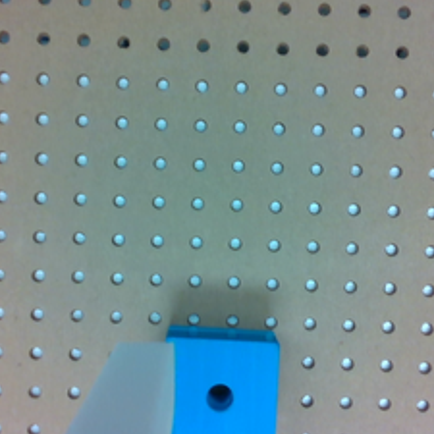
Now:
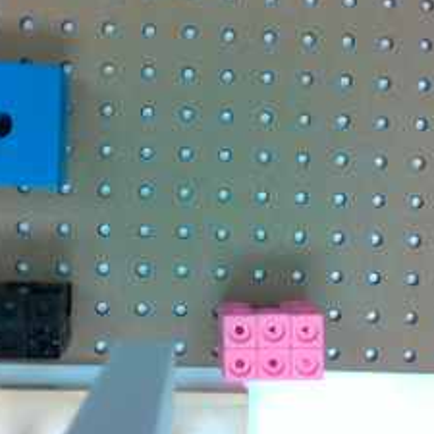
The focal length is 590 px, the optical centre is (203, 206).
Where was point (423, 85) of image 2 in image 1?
out of view
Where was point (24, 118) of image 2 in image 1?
[244, 392]
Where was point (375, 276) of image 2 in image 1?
out of view
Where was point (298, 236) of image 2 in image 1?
out of view
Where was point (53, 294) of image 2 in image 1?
out of view
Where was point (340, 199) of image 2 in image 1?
out of view
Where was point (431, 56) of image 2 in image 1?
out of view
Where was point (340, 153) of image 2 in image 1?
out of view
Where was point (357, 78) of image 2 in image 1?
out of view
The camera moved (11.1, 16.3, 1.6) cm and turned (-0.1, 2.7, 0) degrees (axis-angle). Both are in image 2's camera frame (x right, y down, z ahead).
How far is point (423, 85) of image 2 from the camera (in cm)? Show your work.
Same point in image 1: out of view, so can't triangulate
Estimated depth ≈ 38.5 cm
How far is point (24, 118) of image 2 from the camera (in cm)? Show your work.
Same point in image 1: (244, 392)
Lens distortion: small
Without the rotation = (244, 392) rotated by (0.1, -2.7, 0) degrees = (216, 390)
Disparity in y = 390 - 118 = 272 px
Pixels from centre = 390 - 206 = 184 px
Depth = (focal length · move down - pixels from centre · move ahead) / disparity = (590 · 16.3 - 184 · 1.6) / 272 = (9617 - 294.4) / 272 = 9322.6 / 272 = 34.3 cm
